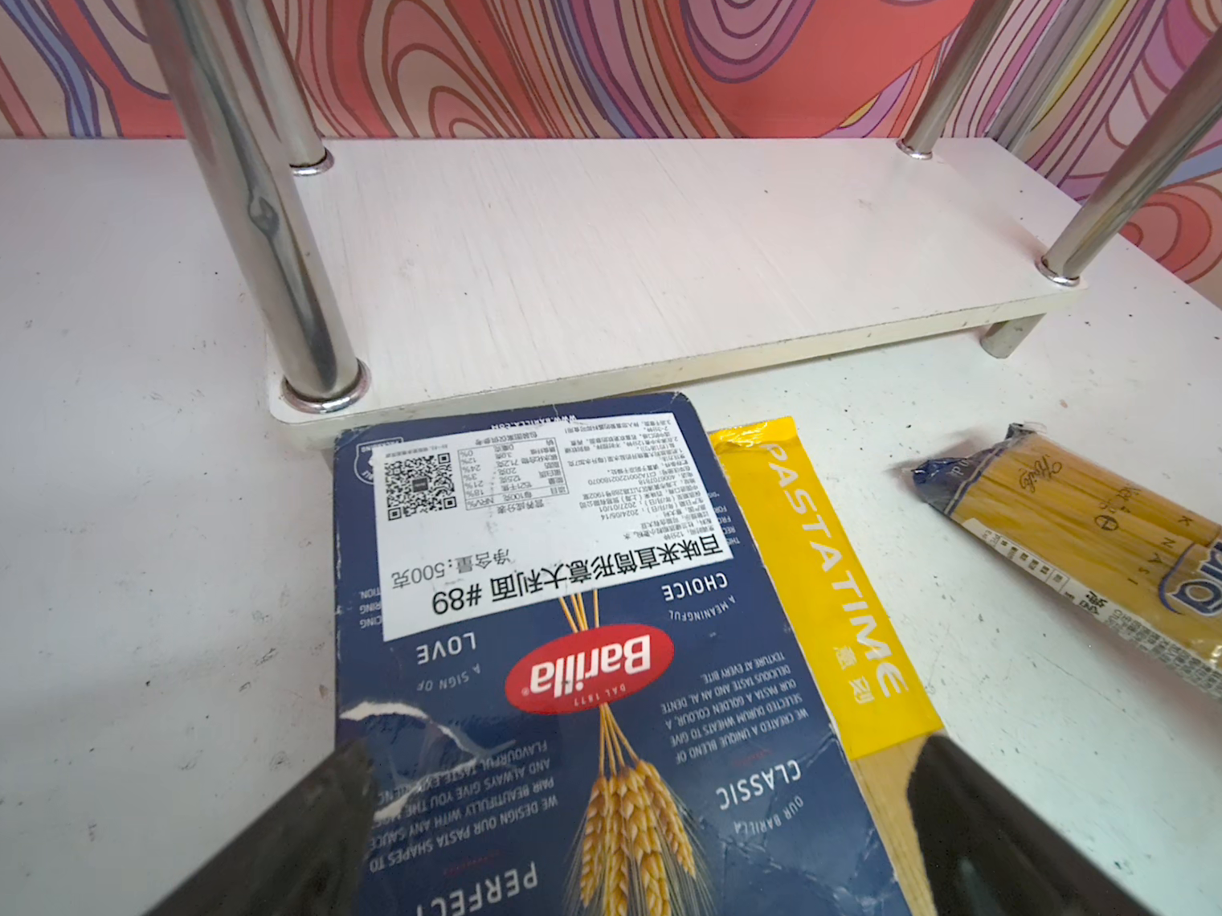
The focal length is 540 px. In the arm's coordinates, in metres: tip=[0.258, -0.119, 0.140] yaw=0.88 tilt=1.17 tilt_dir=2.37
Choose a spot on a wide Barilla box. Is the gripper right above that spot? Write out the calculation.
Wide Barilla box: at (575, 663)
Where the gripper would land: (595, 826)
Gap right in the image ≈ -0.008 m
Gap up in the image ≈ 0.038 m
Image right, in the arm's axes = (cos(yaw), sin(yaw)) = (cos(0.88), sin(0.88)) = (0.637, 0.771)
Image up, in the arm's axes = (-sin(yaw), cos(yaw)) = (-0.771, 0.637)
Move = gap right × image right + gap up × image up = -0.008 × (0.637, 0.771) + 0.038 × (-0.771, 0.637) = (-0.034, 0.018) m
Goal = tip + move = (0.258, -0.119) + (-0.034, 0.018) = (0.224, -0.101) m
Distance to move = √((-0.034)² + 0.018²) = 0.038 m
Lined up (within 0.02 m)? 0.038 ≥ 0.02, so no
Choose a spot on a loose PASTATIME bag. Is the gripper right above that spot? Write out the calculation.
Loose PASTATIME bag: at (825, 579)
Where the gripper would land: (595, 826)
Gap right in the image ≈ 0.100 m
Gap up in the image ≈ 0.093 m
Image right, in the arm's axes = (cos(yaw), sin(yaw)) = (cos(0.88), sin(0.88)) = (0.637, 0.771)
Image up, in the arm's axes = (-sin(yaw), cos(yaw)) = (-0.771, 0.637)
Move = gap right × image right + gap up × image up = 0.100 × (0.637, 0.771) + 0.093 × (-0.771, 0.637) = (-0.008, 0.136) m
Goal = tip + move = (0.258, -0.119) + (-0.008, 0.136) = (0.250, 0.017) m
Distance to move = √((-0.008)² + 0.136²) = 0.136 m
Lined up (within 0.02 m)? 0.136 ≥ 0.02, so no
